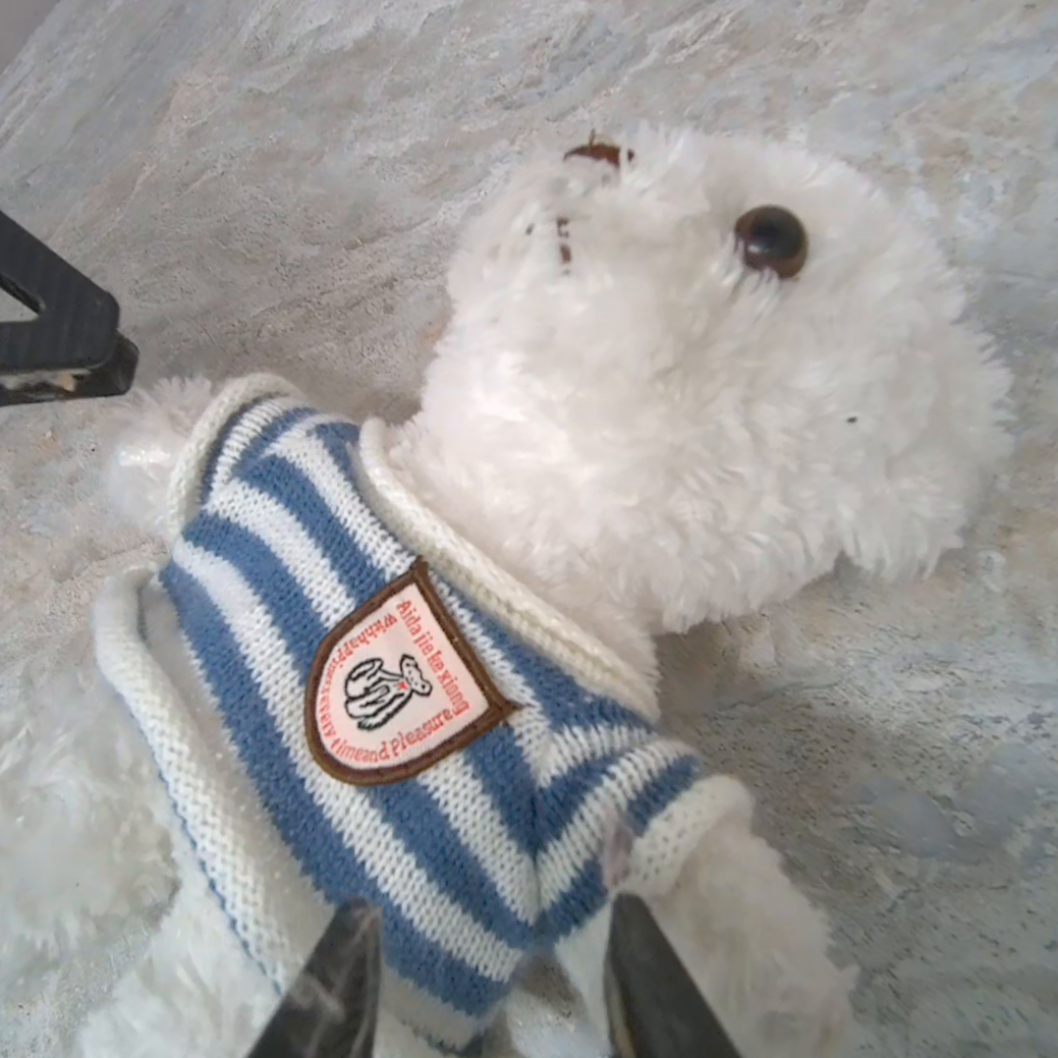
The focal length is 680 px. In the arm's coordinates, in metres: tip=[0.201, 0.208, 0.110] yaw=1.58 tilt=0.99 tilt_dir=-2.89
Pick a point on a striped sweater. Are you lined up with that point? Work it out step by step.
Striped sweater: at (489, 827)
Going straight down, the gripper lands at: (539, 934)
Error right in the image ≈ -0.005 m
Error up in the image ≈ 0.016 m
Image right, in the arm's axes = (cos(yaw), sin(yaw)) = (cos(1.58), sin(1.58)) = (-0.009, 1.000)
Image up, in the arm's axes = (-sin(yaw), cos(yaw)) = (-1.000, -0.009)
Move = error right × image right + error up × image up = -0.005 × (-0.009, 1.000) + 0.016 × (-1.000, -0.009) = (-0.016, -0.005) m
New position = tip + move = (0.201, 0.208) + (-0.016, -0.005) = (0.185, 0.203) m
Distance to move = √((-0.016)² + (-0.005)²) = 0.017 m
Lined up (within 0.02 m)? 0.017 < 0.02, so yes
